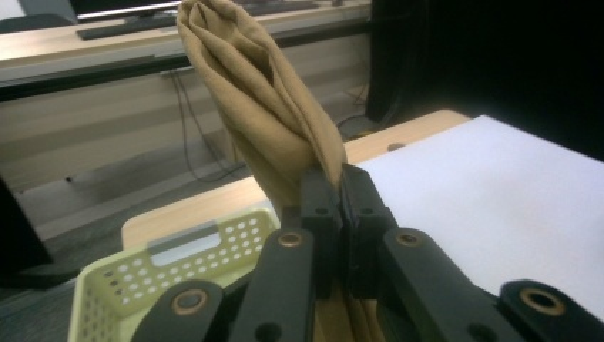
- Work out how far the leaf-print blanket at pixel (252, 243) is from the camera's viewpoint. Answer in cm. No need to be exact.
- not in view
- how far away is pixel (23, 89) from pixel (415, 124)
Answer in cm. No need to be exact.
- about 101 centimetres
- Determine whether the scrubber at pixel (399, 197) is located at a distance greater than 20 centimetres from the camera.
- not visible
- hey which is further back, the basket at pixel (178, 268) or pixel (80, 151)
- pixel (80, 151)
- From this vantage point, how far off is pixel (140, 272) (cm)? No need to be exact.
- about 35 centimetres
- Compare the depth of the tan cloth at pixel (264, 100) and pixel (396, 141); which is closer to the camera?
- the tan cloth at pixel (264, 100)
